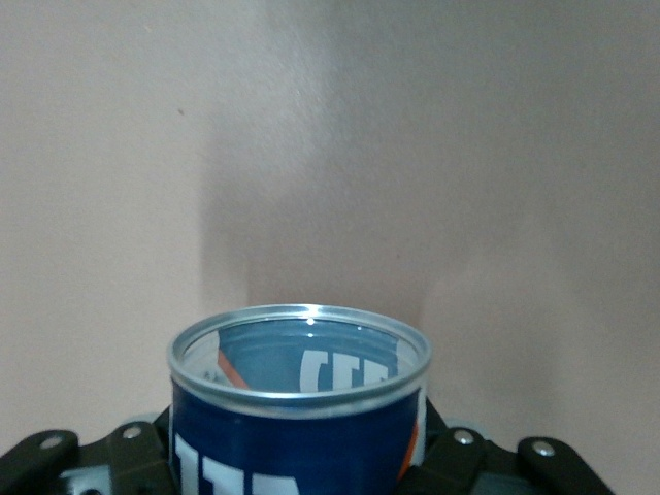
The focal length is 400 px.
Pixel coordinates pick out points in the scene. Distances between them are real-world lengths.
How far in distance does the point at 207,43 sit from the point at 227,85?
0.068 ft

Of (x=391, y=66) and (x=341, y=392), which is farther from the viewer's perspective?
(x=391, y=66)

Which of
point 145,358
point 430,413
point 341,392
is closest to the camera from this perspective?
point 341,392

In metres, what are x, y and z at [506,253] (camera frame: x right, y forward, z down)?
(0.078, 0.178, 0.001)

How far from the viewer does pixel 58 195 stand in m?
0.192

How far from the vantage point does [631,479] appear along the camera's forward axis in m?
0.181

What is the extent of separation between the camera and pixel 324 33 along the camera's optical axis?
177 mm

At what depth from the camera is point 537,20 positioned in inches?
6.67

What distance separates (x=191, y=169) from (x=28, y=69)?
92 millimetres

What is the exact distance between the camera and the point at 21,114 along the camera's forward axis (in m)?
0.190

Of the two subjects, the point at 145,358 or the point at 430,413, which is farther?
the point at 145,358

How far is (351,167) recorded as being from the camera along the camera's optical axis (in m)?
0.181

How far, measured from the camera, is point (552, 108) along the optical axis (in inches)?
6.77

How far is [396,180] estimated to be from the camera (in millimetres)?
180

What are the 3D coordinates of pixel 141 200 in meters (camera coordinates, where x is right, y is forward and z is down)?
(-0.091, 0.189, -0.024)

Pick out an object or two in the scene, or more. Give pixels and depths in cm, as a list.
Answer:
- can (299, 423): 8.3 cm

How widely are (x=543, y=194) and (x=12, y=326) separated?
262 millimetres

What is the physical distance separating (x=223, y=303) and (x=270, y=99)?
9.7cm
